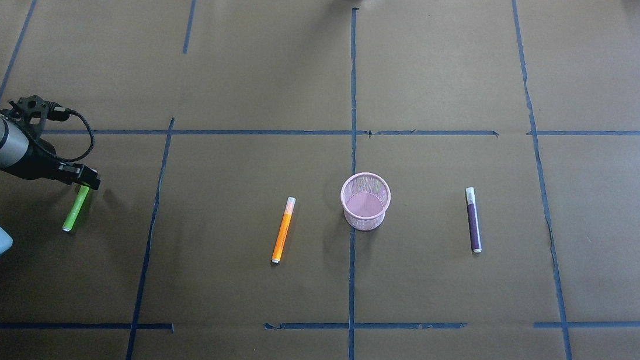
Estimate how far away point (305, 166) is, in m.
0.868
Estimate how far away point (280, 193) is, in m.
0.851
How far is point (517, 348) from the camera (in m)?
0.746
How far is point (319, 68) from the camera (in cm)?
95.3
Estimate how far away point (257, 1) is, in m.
1.026
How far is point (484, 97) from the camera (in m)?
0.935
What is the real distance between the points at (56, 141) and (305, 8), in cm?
63.9
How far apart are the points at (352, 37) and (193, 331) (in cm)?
72.7
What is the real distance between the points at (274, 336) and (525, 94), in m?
0.747
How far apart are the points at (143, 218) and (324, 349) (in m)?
0.448
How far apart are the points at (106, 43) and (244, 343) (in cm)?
77.7
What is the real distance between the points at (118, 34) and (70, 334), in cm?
68.0
